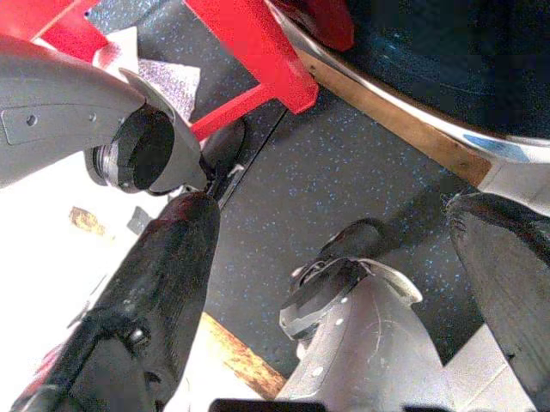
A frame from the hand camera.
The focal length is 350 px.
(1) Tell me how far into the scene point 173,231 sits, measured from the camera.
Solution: 72 millimetres
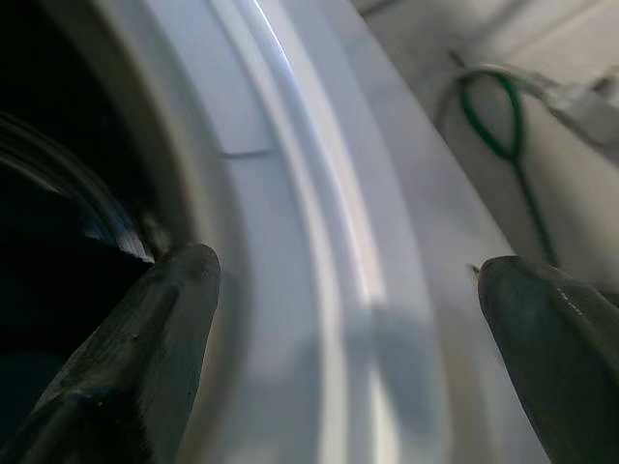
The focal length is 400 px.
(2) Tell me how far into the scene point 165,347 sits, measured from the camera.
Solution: 66 millimetres
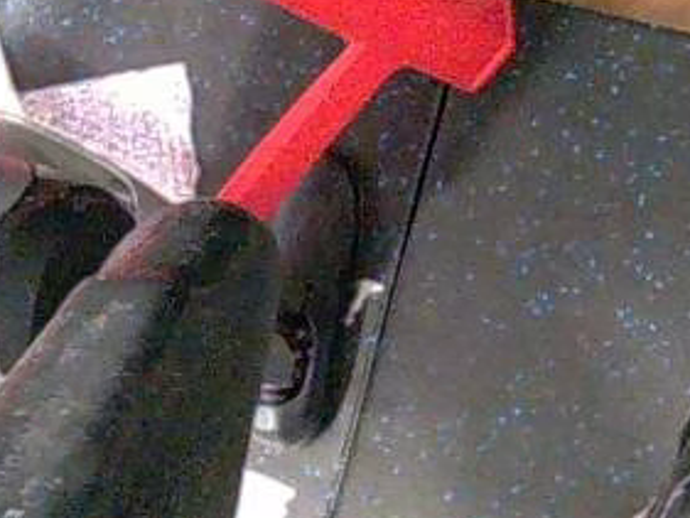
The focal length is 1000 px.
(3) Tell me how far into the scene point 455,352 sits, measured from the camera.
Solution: 625 millimetres
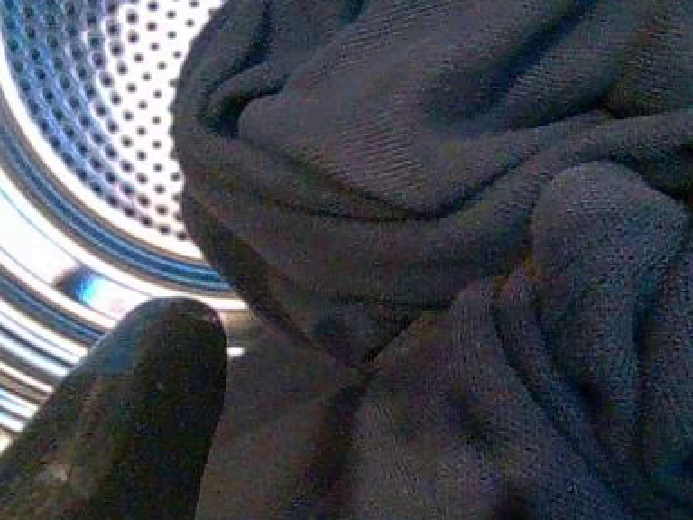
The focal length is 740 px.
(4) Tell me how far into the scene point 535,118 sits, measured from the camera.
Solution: 108 millimetres
